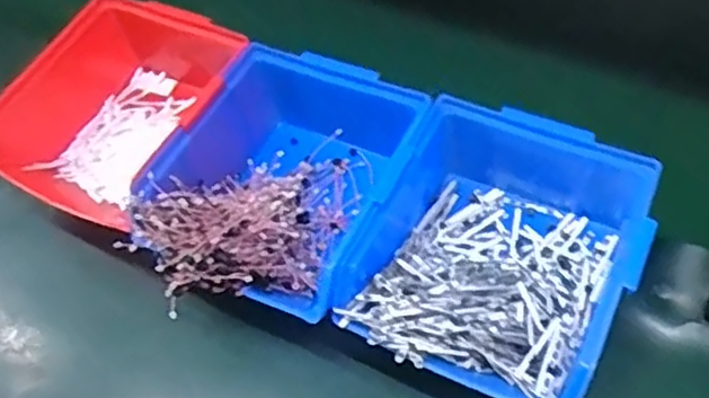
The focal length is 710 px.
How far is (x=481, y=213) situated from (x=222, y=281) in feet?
0.51

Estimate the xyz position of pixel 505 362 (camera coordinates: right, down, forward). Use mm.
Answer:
(74, 80, 342)

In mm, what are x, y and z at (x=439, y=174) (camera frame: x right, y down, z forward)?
(50, -15, 414)

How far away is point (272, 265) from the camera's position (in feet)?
1.22

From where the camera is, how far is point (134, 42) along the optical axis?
49.2 centimetres

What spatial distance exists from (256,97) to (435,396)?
206 mm

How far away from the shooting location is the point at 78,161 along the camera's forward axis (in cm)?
45.4

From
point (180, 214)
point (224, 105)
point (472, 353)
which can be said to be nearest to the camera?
point (472, 353)

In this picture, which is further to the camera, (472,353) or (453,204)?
(453,204)

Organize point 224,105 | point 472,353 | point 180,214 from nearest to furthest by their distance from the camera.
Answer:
point 472,353 < point 180,214 < point 224,105

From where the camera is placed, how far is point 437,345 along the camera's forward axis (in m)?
0.34

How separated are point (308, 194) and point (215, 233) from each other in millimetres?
75

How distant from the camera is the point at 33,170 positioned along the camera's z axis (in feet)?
1.49

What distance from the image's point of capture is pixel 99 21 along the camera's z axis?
18.00 inches

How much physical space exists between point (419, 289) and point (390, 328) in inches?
1.18

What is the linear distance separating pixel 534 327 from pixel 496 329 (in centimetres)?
2.1

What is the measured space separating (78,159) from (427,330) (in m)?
0.26

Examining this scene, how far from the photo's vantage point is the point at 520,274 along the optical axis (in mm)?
380

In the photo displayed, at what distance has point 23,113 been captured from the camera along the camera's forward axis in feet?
1.46

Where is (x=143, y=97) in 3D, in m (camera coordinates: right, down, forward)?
(-0.146, -0.070, 0.495)

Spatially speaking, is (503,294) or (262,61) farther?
(262,61)

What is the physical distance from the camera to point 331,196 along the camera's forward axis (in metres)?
0.43

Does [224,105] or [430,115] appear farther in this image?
[224,105]
